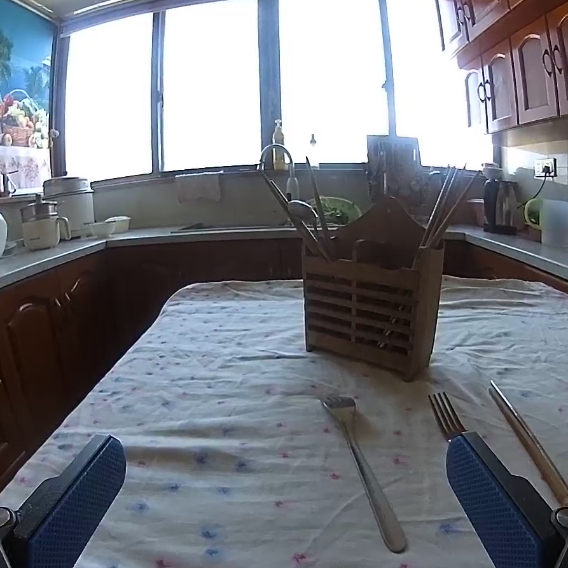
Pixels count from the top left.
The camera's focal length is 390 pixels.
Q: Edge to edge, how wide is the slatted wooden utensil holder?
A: approximately 0.155 metres
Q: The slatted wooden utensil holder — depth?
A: approximately 0.409 metres
